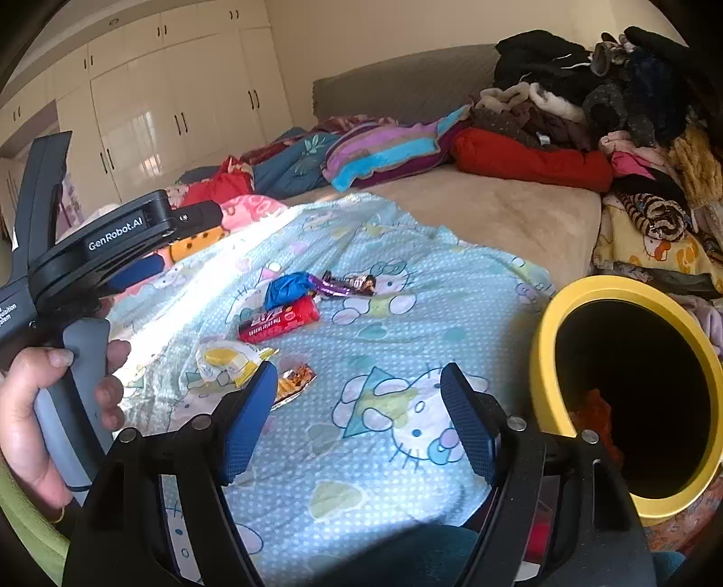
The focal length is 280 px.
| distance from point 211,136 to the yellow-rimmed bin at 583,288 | 297 centimetres. |
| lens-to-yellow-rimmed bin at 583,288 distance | 23 centimetres. |
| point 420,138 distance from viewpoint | 76 centimetres. |
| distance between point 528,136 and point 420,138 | 35 centimetres. |
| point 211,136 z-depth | 210 centimetres. |
